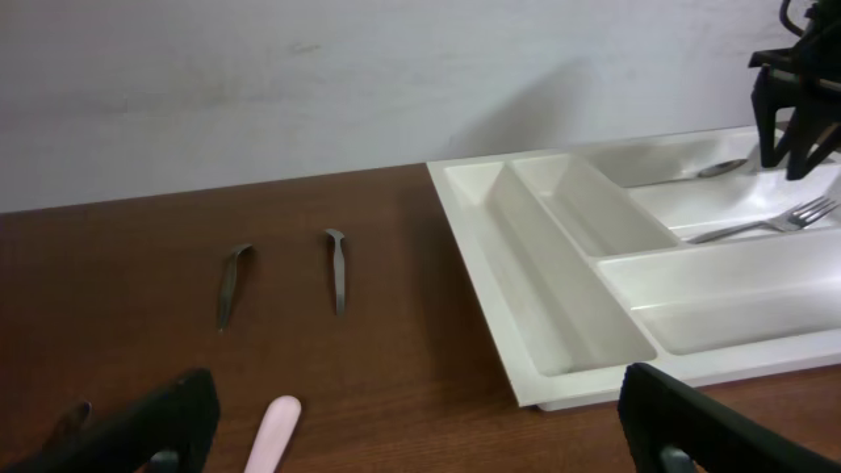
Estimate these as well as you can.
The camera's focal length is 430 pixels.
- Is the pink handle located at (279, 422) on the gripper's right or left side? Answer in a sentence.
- To line up with the pink handle located at (279, 422), the gripper must shift left.
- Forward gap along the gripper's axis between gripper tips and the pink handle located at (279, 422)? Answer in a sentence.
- The fingertips would draw level with the pink handle located at (279, 422) after a forward move of 121 millimeters.
